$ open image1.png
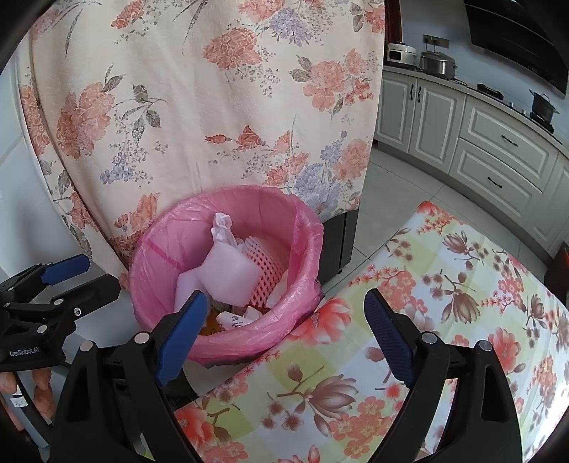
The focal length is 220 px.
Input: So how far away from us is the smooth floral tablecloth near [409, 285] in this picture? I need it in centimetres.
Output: 25.6
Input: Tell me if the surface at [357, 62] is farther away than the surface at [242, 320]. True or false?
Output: True
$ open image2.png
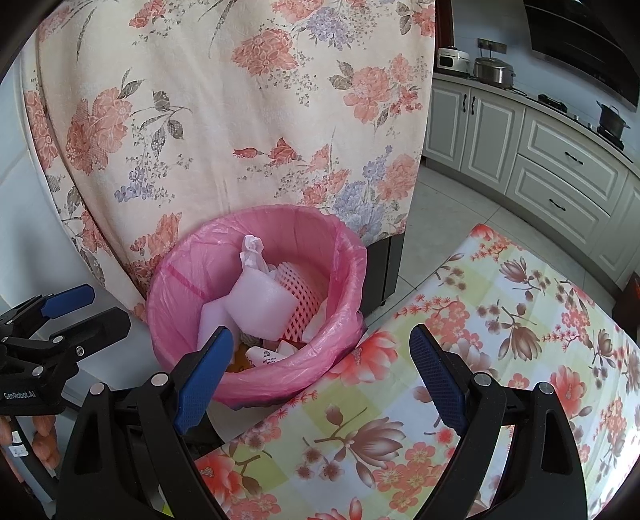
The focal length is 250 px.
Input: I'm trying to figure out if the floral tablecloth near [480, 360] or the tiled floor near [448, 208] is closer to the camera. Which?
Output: floral tablecloth
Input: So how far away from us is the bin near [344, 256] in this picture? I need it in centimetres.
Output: 24.4
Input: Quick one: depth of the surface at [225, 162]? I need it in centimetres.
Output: 30.9
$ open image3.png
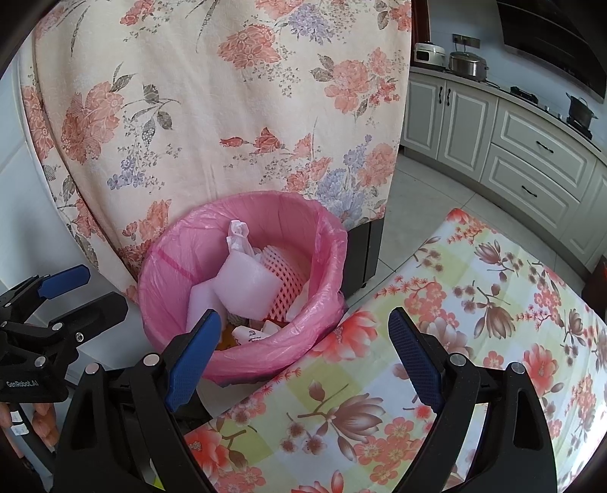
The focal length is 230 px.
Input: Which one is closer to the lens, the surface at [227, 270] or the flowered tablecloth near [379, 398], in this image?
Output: flowered tablecloth near [379, 398]
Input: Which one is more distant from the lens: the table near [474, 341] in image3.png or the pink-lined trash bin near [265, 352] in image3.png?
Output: table
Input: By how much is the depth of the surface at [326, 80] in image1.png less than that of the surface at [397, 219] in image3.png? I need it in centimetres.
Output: 90.7
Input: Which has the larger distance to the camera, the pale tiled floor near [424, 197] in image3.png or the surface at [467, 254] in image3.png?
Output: pale tiled floor near [424, 197] in image3.png
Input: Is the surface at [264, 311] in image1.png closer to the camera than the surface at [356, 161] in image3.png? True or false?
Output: True
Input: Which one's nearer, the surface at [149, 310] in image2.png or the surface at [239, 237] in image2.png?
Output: surface at [149, 310] in image2.png
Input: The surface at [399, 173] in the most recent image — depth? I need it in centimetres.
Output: 158.7
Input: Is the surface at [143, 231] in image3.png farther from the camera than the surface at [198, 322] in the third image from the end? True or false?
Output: True
